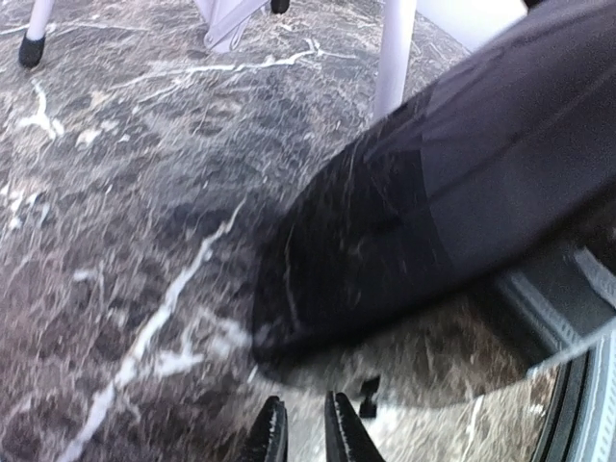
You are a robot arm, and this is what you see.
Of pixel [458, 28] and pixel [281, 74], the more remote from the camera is pixel [458, 28].
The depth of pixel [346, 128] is 22.6 centimetres.
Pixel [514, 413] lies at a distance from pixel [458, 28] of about 68.2 centimetres.
